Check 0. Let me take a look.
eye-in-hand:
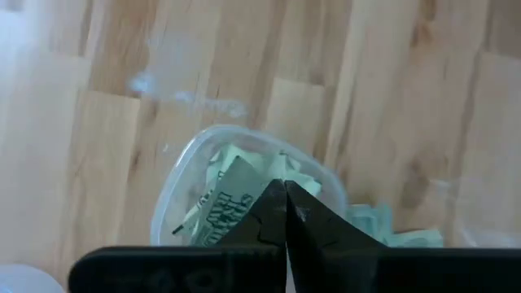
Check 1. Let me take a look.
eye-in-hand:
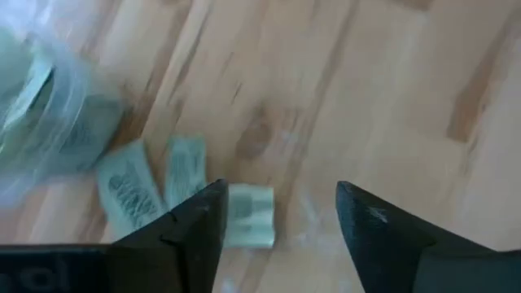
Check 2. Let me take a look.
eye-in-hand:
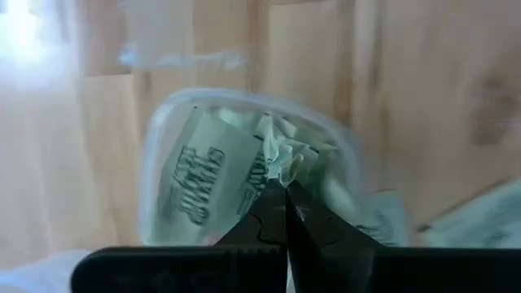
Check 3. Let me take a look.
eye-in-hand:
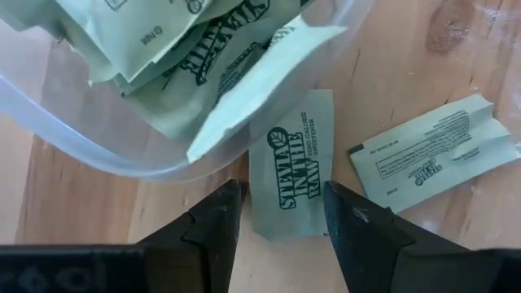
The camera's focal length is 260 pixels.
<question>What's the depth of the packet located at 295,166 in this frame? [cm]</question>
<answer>10.6 cm</answer>
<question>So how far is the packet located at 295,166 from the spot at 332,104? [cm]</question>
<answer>2.9 cm</answer>
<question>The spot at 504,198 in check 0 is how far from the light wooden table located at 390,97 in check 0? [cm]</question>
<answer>10.6 cm</answer>
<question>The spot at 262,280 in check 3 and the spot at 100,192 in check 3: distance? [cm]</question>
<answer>7.6 cm</answer>
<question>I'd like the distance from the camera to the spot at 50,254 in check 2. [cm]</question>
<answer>21.1 cm</answer>
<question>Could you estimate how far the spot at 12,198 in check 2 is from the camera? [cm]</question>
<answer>20.8 cm</answer>
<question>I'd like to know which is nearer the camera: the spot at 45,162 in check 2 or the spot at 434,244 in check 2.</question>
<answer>the spot at 434,244 in check 2</answer>
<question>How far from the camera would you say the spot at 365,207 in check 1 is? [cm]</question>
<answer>8.3 cm</answer>
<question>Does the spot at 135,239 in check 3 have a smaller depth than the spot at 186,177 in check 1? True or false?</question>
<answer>true</answer>
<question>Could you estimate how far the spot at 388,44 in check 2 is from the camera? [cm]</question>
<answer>13.0 cm</answer>
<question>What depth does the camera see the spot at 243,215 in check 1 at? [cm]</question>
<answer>15.2 cm</answer>
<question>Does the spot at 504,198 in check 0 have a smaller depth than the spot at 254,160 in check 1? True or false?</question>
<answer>false</answer>
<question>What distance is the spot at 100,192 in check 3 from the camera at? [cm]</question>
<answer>10.5 cm</answer>
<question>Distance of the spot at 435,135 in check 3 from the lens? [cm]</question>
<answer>10.8 cm</answer>
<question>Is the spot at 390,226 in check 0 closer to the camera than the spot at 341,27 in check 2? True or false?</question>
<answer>false</answer>
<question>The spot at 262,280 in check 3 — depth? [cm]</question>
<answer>11.2 cm</answer>
